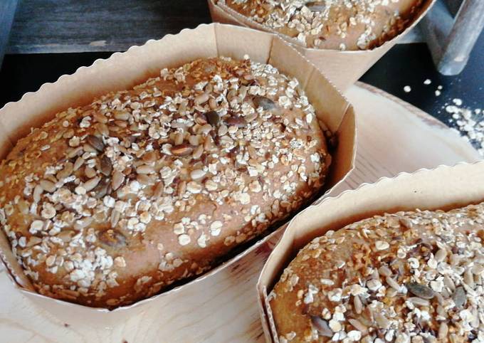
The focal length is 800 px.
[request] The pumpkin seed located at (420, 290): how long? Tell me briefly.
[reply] The maximum extent of the pumpkin seed located at (420, 290) is roughly 1.3 cm.
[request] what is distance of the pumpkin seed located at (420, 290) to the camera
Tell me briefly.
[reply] The range from the camera to the pumpkin seed located at (420, 290) is 33.6 cm.
